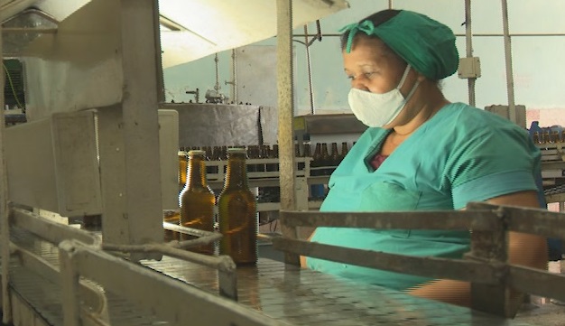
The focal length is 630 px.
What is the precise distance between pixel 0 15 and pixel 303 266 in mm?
805

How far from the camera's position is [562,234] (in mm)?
678

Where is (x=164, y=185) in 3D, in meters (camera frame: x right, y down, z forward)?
(-0.23, 0.04, 1.21)

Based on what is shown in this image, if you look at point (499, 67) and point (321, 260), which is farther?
point (499, 67)

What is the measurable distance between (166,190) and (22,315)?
347 millimetres

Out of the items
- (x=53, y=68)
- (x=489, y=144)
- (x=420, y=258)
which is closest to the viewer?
(x=420, y=258)

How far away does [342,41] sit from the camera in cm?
143

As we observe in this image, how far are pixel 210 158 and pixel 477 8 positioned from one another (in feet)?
14.8

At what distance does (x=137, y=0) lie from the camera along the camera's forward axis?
0.90m

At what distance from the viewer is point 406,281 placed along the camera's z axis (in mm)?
1096

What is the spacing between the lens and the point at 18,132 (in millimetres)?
1482

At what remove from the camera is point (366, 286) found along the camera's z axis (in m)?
1.04

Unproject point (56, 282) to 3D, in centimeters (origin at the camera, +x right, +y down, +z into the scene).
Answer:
(-38, 20, 106)

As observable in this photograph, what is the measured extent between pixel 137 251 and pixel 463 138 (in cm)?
62

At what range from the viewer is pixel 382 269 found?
102 centimetres

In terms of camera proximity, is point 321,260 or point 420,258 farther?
point 321,260

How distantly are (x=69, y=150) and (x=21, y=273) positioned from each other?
0.37 metres

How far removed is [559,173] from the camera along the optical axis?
4.39m

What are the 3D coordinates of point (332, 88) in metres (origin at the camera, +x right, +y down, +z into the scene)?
(0.54, -0.80, 6.82)

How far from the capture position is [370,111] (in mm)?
1410

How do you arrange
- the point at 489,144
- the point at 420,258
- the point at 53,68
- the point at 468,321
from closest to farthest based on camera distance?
the point at 468,321 < the point at 420,258 < the point at 489,144 < the point at 53,68

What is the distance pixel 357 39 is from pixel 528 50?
6.19 metres

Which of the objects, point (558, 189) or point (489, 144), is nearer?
point (489, 144)
